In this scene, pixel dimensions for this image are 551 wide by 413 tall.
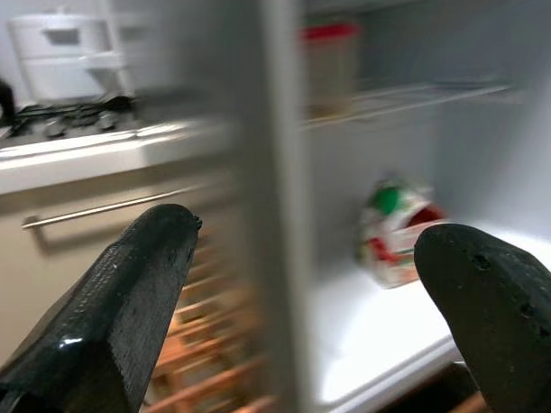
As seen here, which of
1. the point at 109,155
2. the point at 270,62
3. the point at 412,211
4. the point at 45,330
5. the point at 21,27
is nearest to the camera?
the point at 45,330

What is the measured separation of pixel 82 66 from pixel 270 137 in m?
0.797

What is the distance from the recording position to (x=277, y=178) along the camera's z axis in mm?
201

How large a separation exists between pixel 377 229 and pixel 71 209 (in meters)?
0.453

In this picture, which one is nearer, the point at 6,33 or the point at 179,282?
the point at 179,282

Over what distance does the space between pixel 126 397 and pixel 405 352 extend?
0.921 ft

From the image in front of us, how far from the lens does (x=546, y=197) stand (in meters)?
0.399

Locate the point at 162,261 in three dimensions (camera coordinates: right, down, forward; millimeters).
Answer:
(-24, 12, 78)

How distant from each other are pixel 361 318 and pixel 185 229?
0.271 metres

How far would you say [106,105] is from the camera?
815 mm

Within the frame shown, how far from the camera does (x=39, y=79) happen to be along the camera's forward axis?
81.5 cm

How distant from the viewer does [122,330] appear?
0.201ft

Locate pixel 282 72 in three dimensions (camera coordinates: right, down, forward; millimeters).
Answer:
(4, -66, 178)

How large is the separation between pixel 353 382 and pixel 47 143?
1.775 ft

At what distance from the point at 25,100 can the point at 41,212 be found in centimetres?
48.7

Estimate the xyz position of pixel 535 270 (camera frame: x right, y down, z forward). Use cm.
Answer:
(5.0, 1.2, 6.9)

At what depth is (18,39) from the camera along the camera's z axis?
31.83 inches

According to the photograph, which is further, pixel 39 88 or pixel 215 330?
pixel 39 88

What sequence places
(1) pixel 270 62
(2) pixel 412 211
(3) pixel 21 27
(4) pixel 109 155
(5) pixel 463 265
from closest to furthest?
(5) pixel 463 265 < (1) pixel 270 62 < (2) pixel 412 211 < (4) pixel 109 155 < (3) pixel 21 27

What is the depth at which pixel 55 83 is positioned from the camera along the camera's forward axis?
2.664 feet

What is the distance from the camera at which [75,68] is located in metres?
0.807

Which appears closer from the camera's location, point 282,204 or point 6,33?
point 282,204

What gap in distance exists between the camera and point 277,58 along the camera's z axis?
6.89 inches
